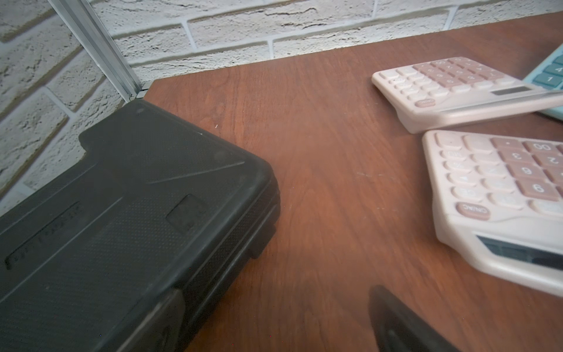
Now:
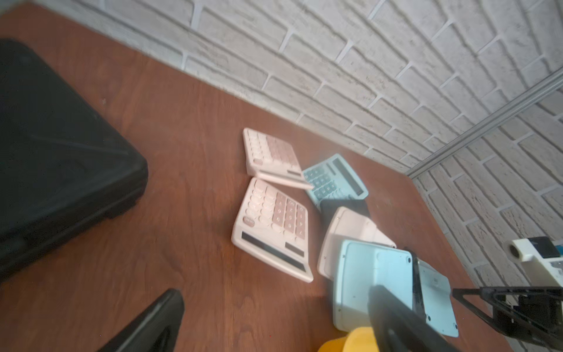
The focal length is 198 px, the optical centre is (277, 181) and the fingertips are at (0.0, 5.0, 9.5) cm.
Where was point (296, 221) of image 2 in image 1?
out of view
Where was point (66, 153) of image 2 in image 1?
[183, 189]
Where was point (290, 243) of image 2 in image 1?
out of view
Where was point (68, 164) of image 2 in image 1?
[186, 202]
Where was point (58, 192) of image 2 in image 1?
[181, 246]
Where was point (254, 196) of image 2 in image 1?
[450, 161]
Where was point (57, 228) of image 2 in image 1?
[203, 286]
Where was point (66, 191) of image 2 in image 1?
[189, 241]
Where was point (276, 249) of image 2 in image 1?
out of view
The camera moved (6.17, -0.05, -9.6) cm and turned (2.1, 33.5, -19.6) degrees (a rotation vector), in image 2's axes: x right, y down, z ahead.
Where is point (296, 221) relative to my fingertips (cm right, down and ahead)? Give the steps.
Match in image 1: out of view, so can't triangulate
Estimated depth ≈ 33.0 cm
Right of the camera ≈ 3.2 cm
Down from the camera ≈ 6.3 cm
From the fingertips = (right, down, depth) - fingertips = (3.2, 6.3, 33.0) - (0.0, 5.0, 9.5) = (3.2, 1.3, 23.5) cm
Is that point where the fingertips would close? no
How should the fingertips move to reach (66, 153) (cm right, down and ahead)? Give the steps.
Match in image 1: (183, 189)
Lens distortion: small
Corrected for the turn = (183, 189) rotated by (-2.1, -33.5, 19.6) degrees = (-43, 119)
Parallax in x = -43 - 66 = -109 px
Pixels from centre = -43 - 277 = -320 px
Depth = (focal length × move right - pixels from centre × move ahead) / parallax = (198 × 6.17 - (-320) × (-9.6)) / (-109) = (1221.66 - 3072) / (-109) = -1850.34 / (-109) = 17.0 cm
Right of the camera = (x - centre x) × depth / focal length = (66 - 277) × 17.0 / 198 = -18.1 cm
Down from the camera = (y - centre y) × depth / focal length = (153 - 181) × 17.0 / 198 = -2.4 cm
From the fingertips = (right, down, depth) - fingertips = (-18.1, -2.4, 17.0) - (0.0, 5.0, 9.5) = (-18.1, -7.4, 7.5) cm
Is that point where the fingertips would close? no
